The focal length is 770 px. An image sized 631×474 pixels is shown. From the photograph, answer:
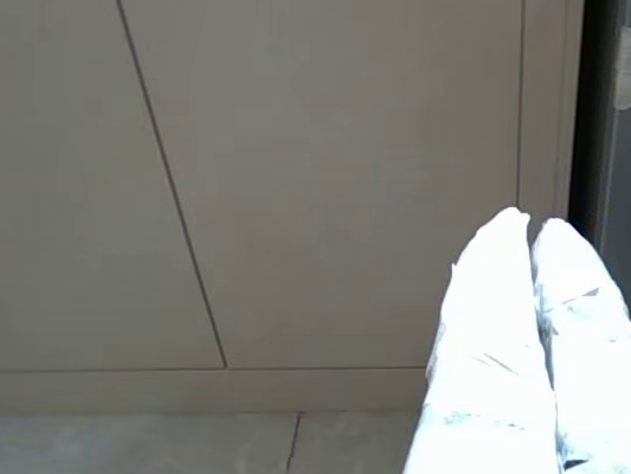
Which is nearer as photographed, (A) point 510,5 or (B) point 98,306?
(A) point 510,5

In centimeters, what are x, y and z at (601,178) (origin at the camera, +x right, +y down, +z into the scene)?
(34.4, -7.2, 89.5)

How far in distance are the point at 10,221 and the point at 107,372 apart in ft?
0.993

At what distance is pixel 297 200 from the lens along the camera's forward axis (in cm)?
106.6

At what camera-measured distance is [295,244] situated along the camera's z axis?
111.2 centimetres

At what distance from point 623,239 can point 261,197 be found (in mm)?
479

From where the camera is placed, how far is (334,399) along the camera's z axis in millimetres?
1298

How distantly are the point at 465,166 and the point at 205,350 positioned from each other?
0.524 metres

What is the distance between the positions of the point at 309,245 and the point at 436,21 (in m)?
0.367

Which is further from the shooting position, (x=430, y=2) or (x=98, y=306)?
(x=98, y=306)

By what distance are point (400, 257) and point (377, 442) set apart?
33.6cm

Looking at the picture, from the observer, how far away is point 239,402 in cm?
132.8

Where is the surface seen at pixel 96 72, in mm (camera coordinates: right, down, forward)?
(-251, -191, 992)

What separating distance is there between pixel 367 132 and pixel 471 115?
0.434 feet

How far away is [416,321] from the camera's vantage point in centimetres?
117.3

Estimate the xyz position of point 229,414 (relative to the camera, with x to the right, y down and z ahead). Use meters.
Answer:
(-0.141, 0.302, 1.346)

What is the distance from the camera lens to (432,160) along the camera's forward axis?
1000mm

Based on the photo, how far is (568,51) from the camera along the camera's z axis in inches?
35.04

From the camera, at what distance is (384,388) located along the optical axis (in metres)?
1.269

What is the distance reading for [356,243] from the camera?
3.595ft
